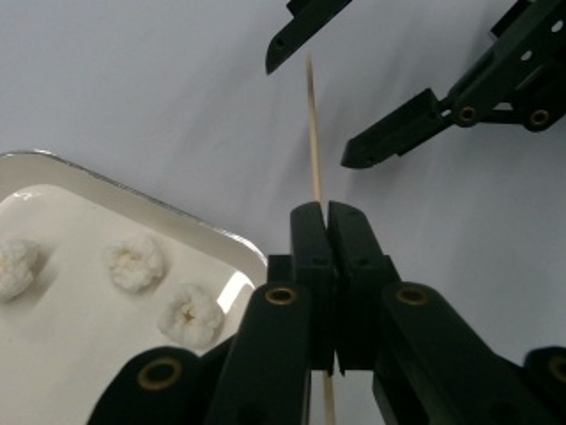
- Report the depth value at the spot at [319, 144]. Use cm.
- About 19 centimeters.
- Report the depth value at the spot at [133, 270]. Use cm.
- About 16 centimeters.
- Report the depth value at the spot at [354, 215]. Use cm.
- About 10 centimeters.
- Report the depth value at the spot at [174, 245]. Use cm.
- About 17 centimeters.
